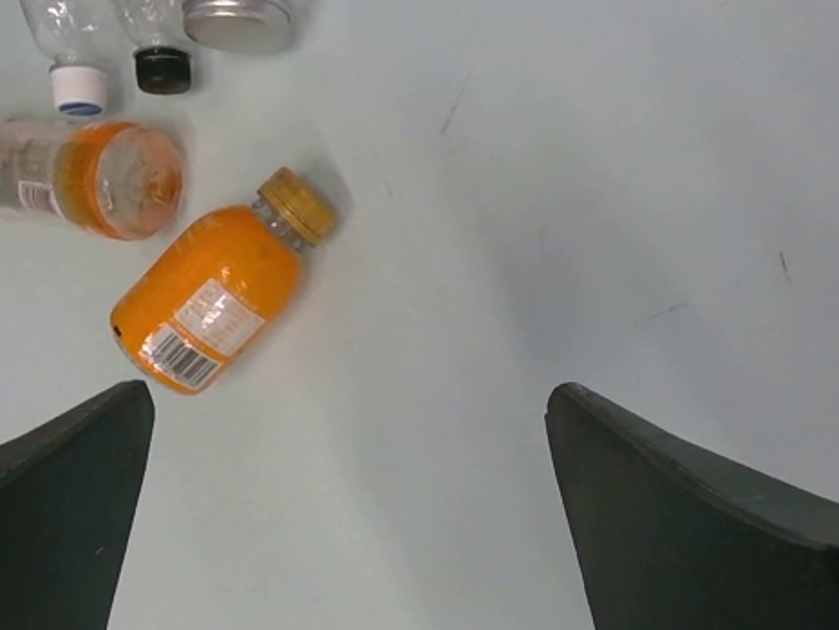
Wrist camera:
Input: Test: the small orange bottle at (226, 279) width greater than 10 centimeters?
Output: No
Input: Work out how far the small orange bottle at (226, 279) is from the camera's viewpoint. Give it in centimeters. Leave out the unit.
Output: 32.8
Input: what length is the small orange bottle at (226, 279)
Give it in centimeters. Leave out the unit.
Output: 11.6
